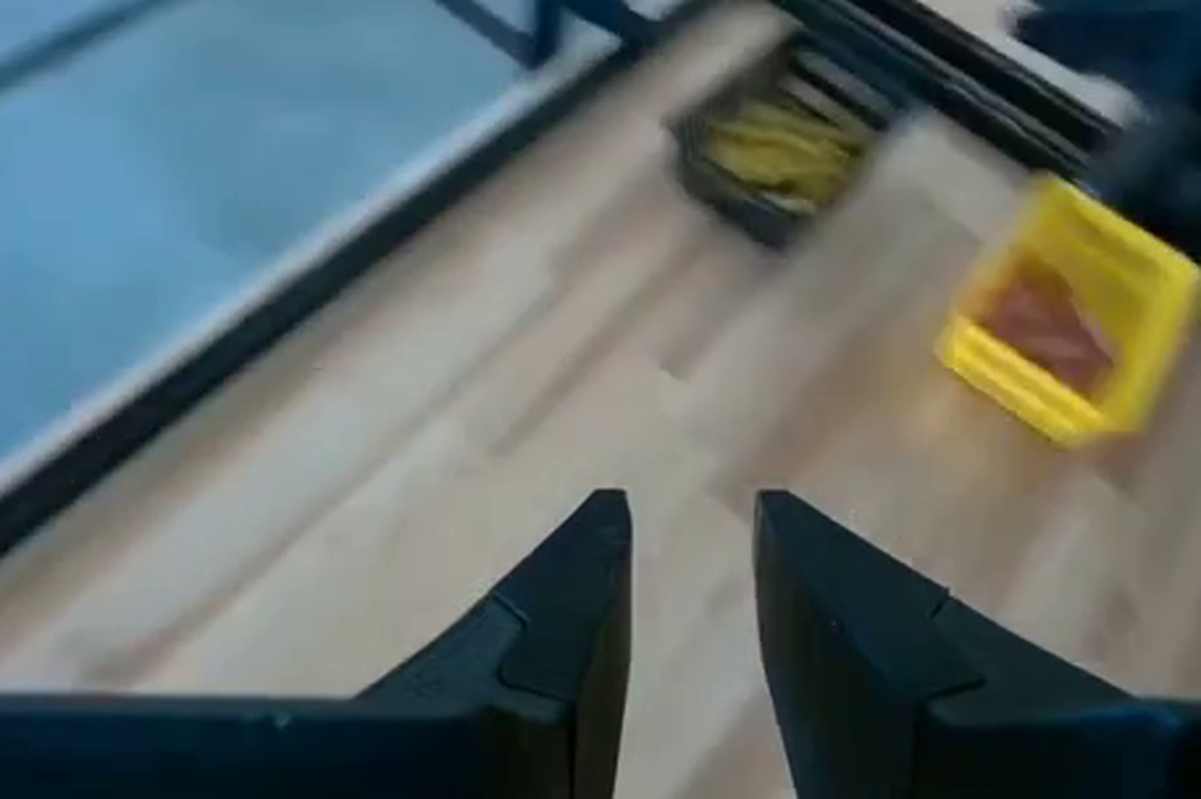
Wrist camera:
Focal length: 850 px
(1) Quick check: width of the yellow tray?
(a) 36 cm
(b) 12 cm
(c) 21 cm
Solution: b
(2) I want to know how far the yellow tray is from the camera.
(a) 85 cm
(b) 56 cm
Solution: b
